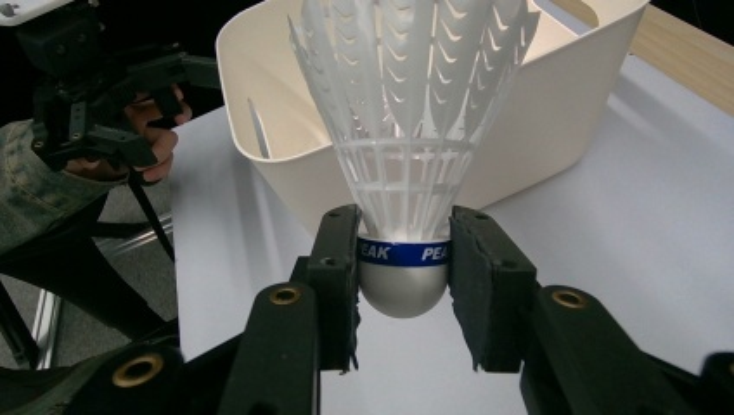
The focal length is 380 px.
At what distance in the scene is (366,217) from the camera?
0.09 metres

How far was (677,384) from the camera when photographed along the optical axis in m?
0.06

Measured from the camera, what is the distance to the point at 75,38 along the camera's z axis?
0.27 meters

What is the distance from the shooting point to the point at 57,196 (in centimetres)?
31.7

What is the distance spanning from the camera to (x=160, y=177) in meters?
0.35

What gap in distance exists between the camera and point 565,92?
23.0 centimetres

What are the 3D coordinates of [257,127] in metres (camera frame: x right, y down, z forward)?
(-0.078, -0.057, 0.268)

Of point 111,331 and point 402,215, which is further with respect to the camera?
point 111,331

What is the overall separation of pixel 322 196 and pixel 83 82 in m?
0.21

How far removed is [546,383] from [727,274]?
28.2 cm

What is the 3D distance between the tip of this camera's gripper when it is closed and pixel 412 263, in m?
0.03

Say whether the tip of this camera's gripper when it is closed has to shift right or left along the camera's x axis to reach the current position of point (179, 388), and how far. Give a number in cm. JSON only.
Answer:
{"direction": "left", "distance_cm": 3.5}

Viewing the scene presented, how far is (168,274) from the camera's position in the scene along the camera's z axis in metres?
1.18

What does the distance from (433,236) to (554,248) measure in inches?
9.58

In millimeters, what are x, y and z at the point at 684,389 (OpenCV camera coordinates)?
(49, 28, 58)

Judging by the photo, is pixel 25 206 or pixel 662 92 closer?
pixel 25 206

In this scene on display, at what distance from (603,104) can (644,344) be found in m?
0.16

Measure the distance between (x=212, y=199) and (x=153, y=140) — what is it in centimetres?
8.2

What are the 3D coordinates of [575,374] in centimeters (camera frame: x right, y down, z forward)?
(2.8, 2.3, 5.1)

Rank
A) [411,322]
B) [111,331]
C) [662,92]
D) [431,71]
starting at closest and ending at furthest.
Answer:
[431,71] → [411,322] → [662,92] → [111,331]

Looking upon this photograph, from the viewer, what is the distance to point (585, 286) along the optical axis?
0.878ft

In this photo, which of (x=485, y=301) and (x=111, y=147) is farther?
(x=111, y=147)

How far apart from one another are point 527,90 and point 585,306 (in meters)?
0.18

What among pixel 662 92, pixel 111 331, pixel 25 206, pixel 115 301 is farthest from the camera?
pixel 111 331

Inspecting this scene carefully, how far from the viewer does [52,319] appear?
1182mm

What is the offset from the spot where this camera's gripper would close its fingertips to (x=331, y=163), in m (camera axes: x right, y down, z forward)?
(-0.028, -0.030, 0.093)

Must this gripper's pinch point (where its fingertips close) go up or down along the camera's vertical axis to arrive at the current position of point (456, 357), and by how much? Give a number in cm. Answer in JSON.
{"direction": "down", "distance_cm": 9.8}
